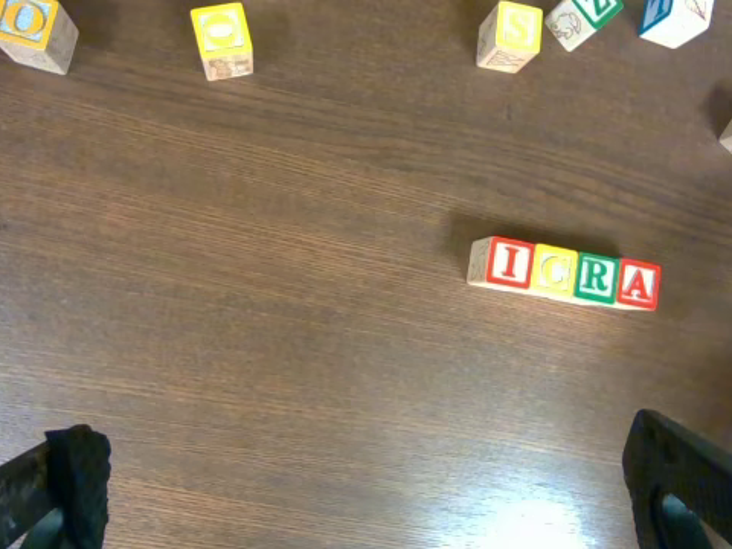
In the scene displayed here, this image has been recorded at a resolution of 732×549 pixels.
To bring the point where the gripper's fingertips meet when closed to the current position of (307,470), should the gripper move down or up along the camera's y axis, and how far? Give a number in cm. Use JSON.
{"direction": "down", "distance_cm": 9.0}

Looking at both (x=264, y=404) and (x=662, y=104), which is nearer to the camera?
(x=264, y=404)

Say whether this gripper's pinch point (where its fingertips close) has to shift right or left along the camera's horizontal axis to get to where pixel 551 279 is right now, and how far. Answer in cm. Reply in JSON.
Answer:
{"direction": "right", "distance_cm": 12.1}

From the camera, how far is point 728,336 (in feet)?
1.23

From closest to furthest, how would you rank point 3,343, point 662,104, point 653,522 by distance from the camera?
point 653,522 < point 3,343 < point 662,104

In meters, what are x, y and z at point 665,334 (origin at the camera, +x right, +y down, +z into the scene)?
(0.218, 0.044, 0.366)

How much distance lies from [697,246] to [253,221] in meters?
0.33

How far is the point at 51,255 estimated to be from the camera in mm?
287

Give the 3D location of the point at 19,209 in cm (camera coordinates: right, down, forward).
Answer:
(-20.6, -3.8, 28.5)

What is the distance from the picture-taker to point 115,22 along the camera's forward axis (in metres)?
0.30

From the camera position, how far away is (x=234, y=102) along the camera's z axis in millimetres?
313

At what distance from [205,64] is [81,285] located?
0.496ft

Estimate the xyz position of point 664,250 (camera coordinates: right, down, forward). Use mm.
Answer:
(219, -17, 369)

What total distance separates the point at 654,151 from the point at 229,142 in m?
0.31

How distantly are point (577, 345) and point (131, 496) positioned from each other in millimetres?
306

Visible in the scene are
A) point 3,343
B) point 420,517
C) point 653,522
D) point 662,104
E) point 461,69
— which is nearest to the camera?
point 653,522

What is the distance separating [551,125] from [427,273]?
0.464 feet

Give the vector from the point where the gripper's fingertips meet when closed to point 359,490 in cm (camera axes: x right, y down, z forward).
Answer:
(-0.1, 10.4, 22.1)

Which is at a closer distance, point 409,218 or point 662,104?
point 409,218

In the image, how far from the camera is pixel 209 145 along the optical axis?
30.9cm

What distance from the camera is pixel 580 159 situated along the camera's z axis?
360mm

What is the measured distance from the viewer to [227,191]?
1.015 ft

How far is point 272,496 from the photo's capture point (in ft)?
1.00

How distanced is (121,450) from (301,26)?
29.0 centimetres

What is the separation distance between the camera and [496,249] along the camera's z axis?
0.31m

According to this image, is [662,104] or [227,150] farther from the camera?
[662,104]

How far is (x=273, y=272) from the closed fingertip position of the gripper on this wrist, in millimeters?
227
